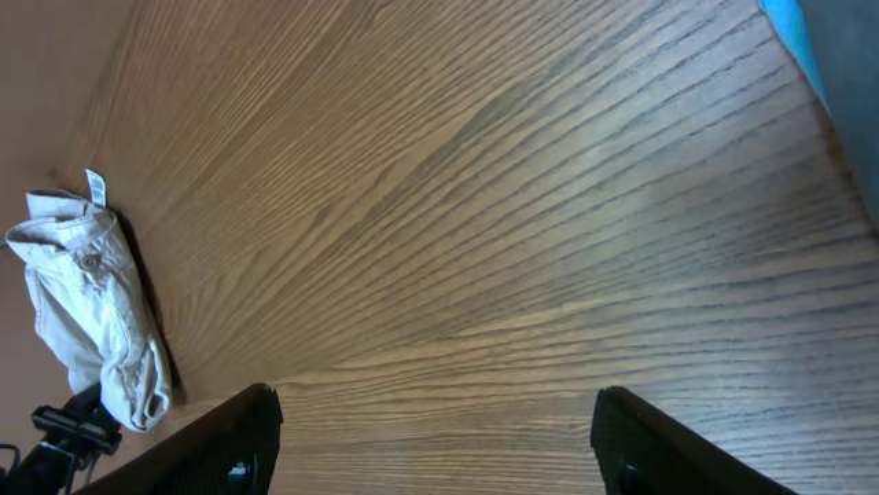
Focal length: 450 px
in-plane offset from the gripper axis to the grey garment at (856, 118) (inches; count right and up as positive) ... (5, 2)
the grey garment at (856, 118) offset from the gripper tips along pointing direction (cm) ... 7
